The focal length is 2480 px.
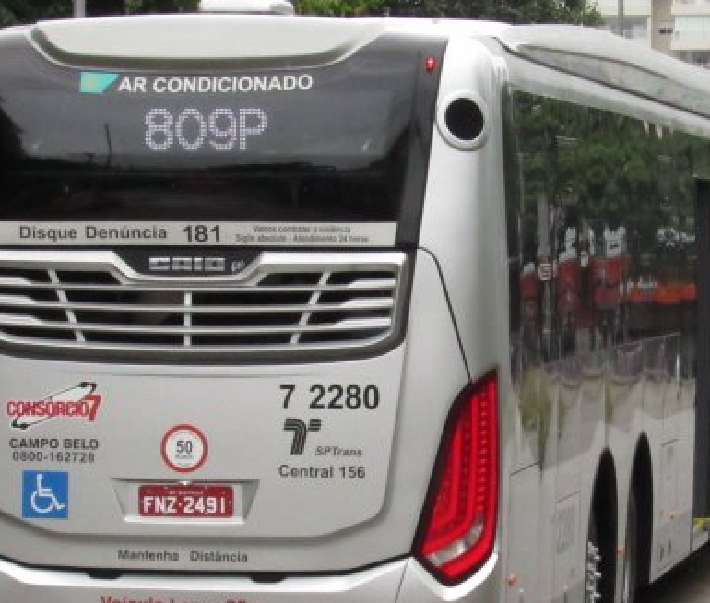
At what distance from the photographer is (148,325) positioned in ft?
31.2

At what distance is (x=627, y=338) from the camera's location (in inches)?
497

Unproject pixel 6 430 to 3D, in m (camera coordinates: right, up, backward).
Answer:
(-1.35, -0.50, -9.58)

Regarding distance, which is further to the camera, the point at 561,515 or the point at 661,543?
the point at 661,543

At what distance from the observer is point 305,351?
9.35m

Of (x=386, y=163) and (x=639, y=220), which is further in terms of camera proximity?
(x=639, y=220)

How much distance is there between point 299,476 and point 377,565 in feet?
1.45

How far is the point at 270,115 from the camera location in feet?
31.4

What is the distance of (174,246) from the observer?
949 cm

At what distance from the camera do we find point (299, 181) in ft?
31.1

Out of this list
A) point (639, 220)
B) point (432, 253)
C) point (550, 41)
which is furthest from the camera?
point (639, 220)

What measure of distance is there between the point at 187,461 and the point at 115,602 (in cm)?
60

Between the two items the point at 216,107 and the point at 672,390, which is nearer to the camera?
the point at 216,107

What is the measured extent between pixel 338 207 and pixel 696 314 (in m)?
6.15

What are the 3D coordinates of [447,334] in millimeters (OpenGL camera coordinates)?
(346, -125, -9295)

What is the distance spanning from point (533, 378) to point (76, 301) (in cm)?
190

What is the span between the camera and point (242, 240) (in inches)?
372

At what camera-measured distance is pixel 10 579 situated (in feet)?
31.2

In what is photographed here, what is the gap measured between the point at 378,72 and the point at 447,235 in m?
0.72

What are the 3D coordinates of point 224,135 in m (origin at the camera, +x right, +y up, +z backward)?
(-0.50, 0.64, -9.57)

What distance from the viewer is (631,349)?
12.7 m

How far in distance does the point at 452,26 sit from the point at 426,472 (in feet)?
5.92

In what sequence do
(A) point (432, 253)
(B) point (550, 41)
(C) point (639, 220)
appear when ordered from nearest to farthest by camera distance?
(A) point (432, 253) < (B) point (550, 41) < (C) point (639, 220)
